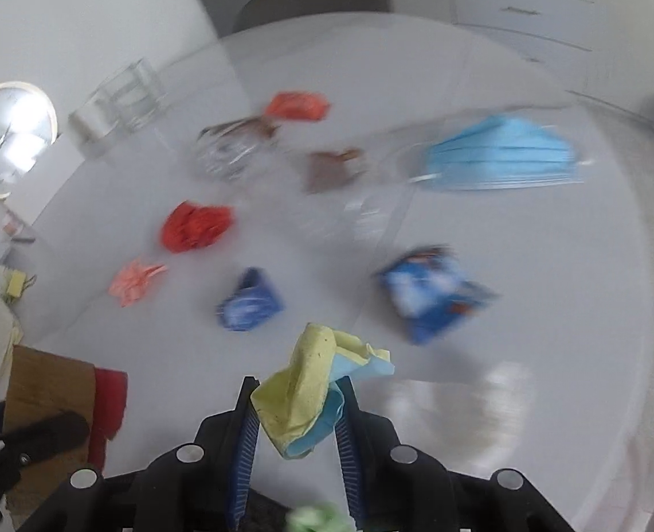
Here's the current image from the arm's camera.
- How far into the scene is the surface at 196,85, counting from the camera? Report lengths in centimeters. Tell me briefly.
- About 64.1 centimetres.
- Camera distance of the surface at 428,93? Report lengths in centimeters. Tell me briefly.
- Around 41.8 centimetres.
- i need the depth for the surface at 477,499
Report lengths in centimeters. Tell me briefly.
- It's about 6.4 centimetres away.
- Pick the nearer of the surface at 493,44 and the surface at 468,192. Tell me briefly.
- Closer: the surface at 468,192
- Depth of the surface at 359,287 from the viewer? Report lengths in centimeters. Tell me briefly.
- Somewhere near 27.8 centimetres.
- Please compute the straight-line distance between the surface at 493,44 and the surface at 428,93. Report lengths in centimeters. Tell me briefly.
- 24.3 centimetres
